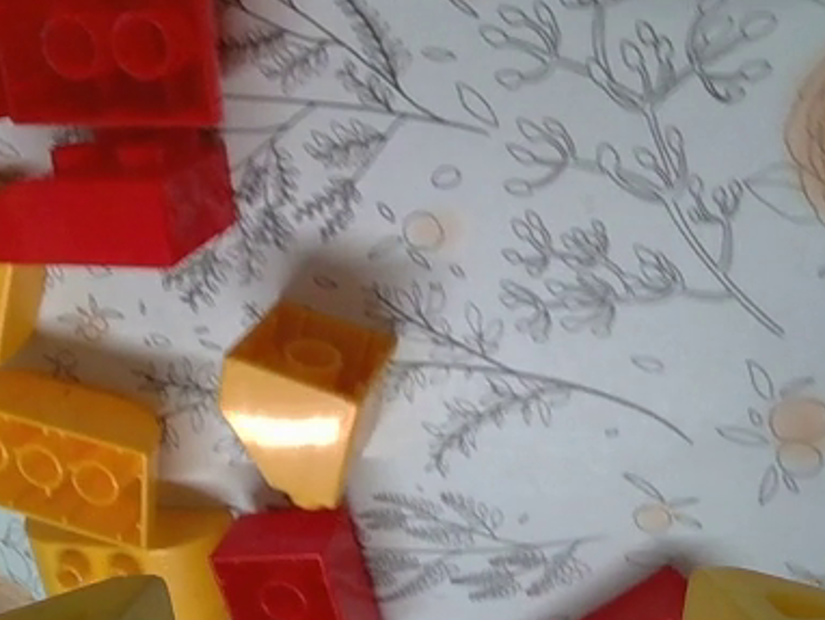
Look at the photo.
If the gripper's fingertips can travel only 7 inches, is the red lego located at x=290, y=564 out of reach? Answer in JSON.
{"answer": false}
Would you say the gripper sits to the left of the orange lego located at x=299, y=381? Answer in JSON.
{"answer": false}
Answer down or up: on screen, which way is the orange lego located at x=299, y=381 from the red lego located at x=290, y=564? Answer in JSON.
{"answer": "up"}
